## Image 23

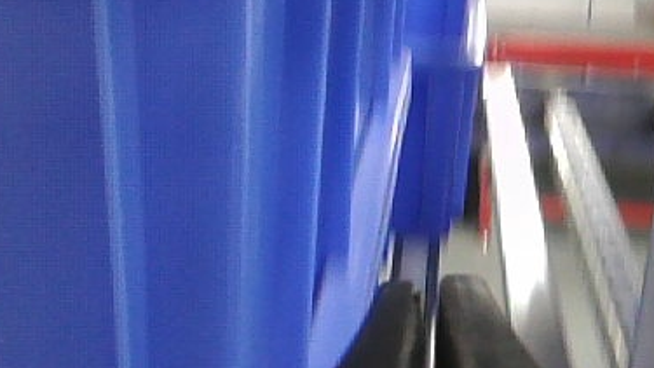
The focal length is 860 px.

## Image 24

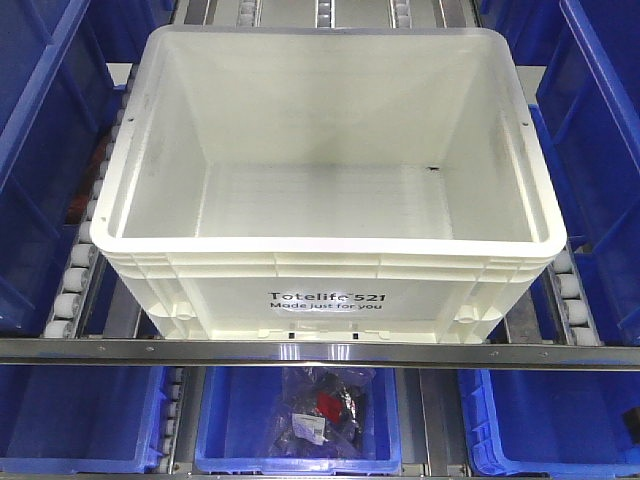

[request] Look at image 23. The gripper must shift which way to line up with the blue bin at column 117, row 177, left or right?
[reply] left
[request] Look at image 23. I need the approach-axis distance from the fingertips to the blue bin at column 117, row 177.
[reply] around 0.067 m
